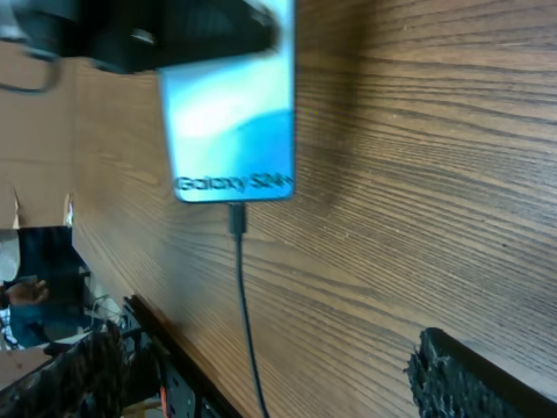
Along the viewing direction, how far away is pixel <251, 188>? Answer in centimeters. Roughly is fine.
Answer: I'd estimate 23 centimeters.
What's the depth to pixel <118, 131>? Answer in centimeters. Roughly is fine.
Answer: Pixel <118, 131> sits about 64 centimeters away.
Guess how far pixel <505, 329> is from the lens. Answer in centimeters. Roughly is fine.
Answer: The depth is 21 centimeters.
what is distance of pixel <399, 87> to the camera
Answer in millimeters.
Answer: Pixel <399, 87> sits about 247 millimeters away.
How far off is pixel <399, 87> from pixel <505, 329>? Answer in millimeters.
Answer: I'd say 158 millimeters.
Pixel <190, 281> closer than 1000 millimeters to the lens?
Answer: yep
